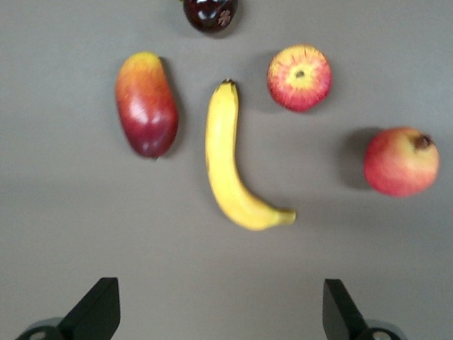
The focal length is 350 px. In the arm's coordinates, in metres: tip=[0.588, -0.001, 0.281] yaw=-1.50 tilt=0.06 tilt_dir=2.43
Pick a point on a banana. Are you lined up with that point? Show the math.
Banana: at (249, 211)
Going straight down, the gripper lands at: (243, 191)
Gap right in the picture ≈ 0.006 m
Gap up in the picture ≈ -0.025 m
Picture right, in the arm's axes = (cos(yaw), sin(yaw)) = (cos(-1.50), sin(-1.50)) = (0.071, -0.997)
Picture up, in the arm's axes = (-sin(yaw), cos(yaw)) = (0.997, 0.071)
Move = gap right · picture right + gap up · picture up = 0.006 · (0.071, -0.997) + (-0.025) · (0.997, 0.071) = (-0.024, -0.008) m
New position = tip + move = (0.588, -0.001) + (-0.024, -0.008) = (0.564, -0.009) m
Length of the move = √((-0.024)² + (-0.008)²) = 0.025 m
Lined up (within 0.02 m)? 0.025 ≥ 0.02, so no
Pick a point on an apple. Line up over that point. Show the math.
Apple: at (402, 154)
Going straight down, the gripper lands at: (243, 191)
Gap right in the picture ≈ 0.169 m
Gap up in the picture ≈ 0.046 m
Picture right, in the arm's axes = (cos(yaw), sin(yaw)) = (cos(-1.50), sin(-1.50)) = (0.071, -0.997)
Picture up, in the arm's axes = (-sin(yaw), cos(yaw)) = (0.997, 0.071)
Move = gap right · picture right + gap up · picture up = 0.169 · (0.071, -0.997) + 0.046 · (0.997, 0.071) = (0.058, -0.165) m
New position = tip + move = (0.588, -0.001) + (0.058, -0.165) = (0.646, -0.166) m
Length of the move = √(0.058² + (-0.165)²) = 0.175 m
Lined up before moving (within 0.02 m)? 0.175 ≥ 0.02, so no
